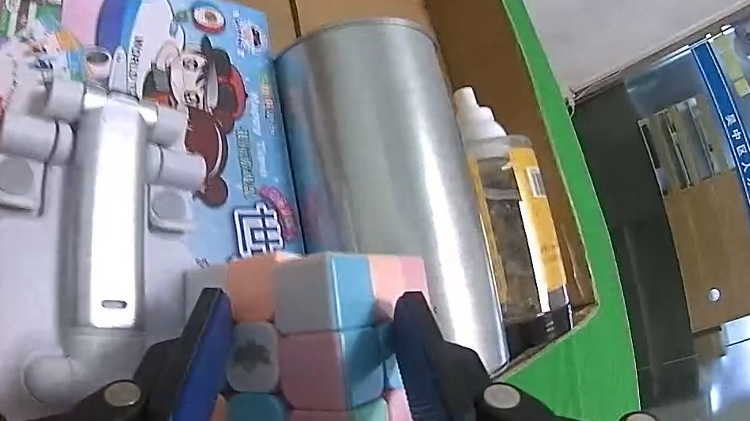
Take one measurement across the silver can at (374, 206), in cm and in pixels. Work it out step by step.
Physical span ≈ 7.4 cm
Endpoints: (303, 221), (472, 186)
Span in the image = √((472 − 303)² + (221 − 186)²) = 173 px
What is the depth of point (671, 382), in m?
1.725
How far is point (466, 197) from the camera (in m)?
0.198
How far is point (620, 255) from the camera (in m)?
2.048
